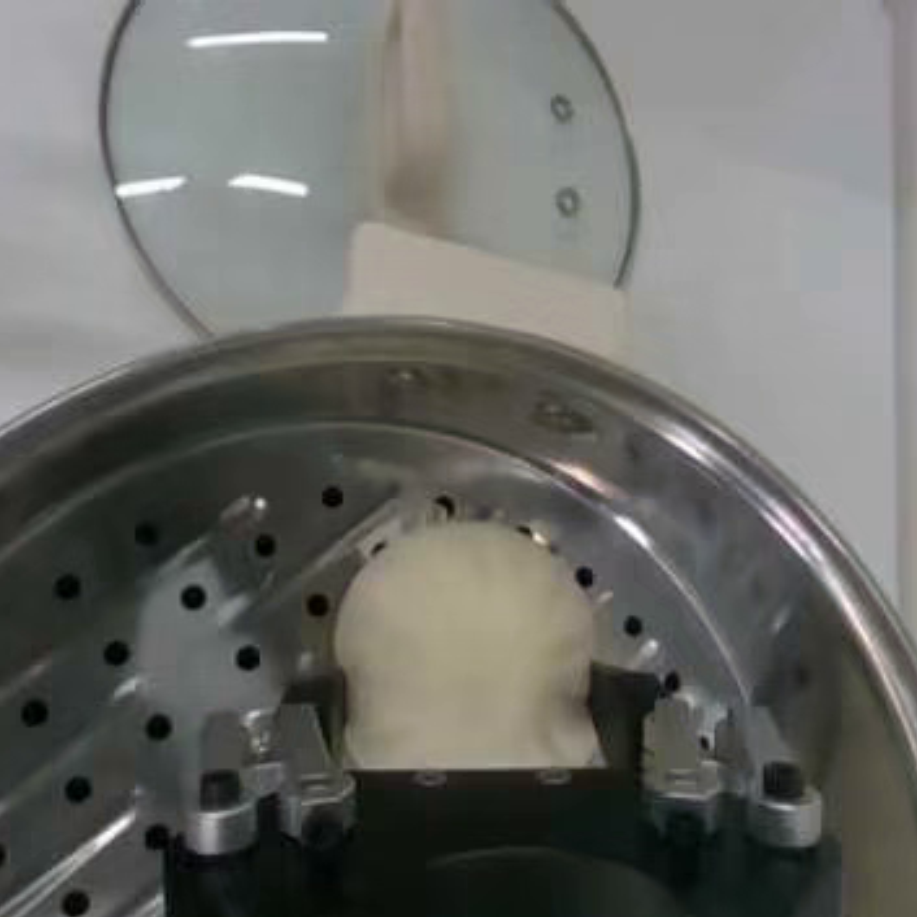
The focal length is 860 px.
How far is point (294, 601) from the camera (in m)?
0.253
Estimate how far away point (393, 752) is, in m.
0.219
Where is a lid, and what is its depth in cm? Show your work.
Location: (307, 118)
Edges: (110, 166), (632, 166)
Apparent size = 632 - 110 = 522 px
True size: about 28.2 cm
Distance = focal length * true size / apparent size = 860 * 28.2 / 522 = 46.5 cm
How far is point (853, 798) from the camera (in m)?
0.253
